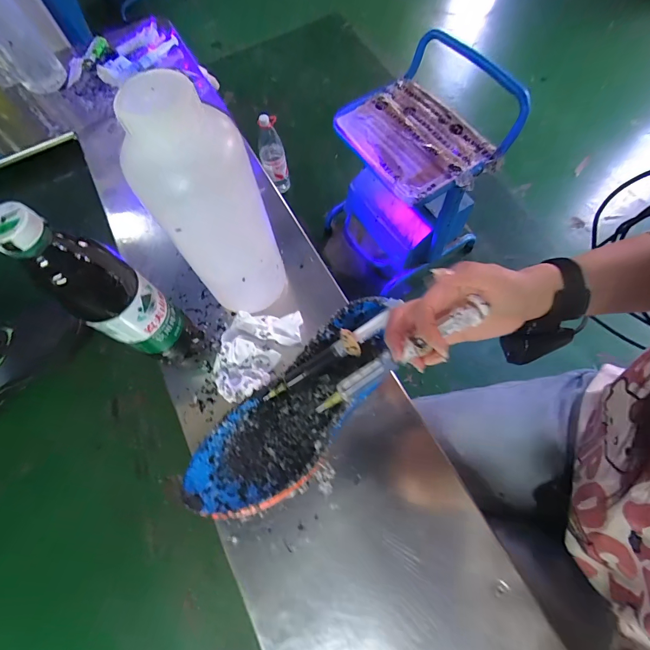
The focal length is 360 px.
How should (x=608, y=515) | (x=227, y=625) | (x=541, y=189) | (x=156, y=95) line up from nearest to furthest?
(x=156, y=95), (x=608, y=515), (x=227, y=625), (x=541, y=189)

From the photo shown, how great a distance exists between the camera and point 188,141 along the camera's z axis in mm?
249

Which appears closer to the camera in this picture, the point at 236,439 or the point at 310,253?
the point at 236,439

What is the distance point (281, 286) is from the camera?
1.399 ft

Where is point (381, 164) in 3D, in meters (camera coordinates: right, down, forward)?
(0.143, -0.403, 0.908)

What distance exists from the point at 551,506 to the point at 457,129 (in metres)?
0.886

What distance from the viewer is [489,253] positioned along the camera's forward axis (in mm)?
1366

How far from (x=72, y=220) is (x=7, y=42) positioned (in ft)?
0.885

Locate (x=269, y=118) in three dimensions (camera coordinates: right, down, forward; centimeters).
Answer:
(-19.2, -71.4, 124.5)

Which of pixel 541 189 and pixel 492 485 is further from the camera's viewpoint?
pixel 541 189

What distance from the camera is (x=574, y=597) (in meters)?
0.373

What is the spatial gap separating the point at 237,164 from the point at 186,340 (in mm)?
229

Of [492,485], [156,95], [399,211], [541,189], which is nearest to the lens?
[156,95]

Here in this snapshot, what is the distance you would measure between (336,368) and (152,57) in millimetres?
669

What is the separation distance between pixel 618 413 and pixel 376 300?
22.5 centimetres

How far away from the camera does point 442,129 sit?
0.941 meters

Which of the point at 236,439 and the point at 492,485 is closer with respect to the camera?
the point at 236,439

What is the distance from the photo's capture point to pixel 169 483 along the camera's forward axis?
40.3 centimetres

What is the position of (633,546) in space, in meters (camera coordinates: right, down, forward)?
(0.213, 0.153, 0.249)

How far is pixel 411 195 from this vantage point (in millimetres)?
876

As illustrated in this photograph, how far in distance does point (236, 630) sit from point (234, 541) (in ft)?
0.289

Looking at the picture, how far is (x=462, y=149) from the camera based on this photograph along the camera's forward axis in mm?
920

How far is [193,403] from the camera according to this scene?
0.411 meters
